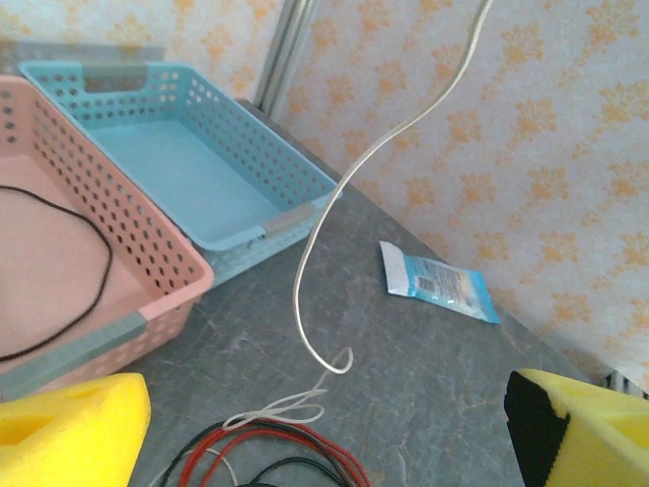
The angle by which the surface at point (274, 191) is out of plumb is 5 deg.
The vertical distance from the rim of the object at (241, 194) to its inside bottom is 3.2 in.
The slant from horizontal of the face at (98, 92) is 80 deg.
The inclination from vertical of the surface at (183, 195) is 89 deg.
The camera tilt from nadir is 53 deg.
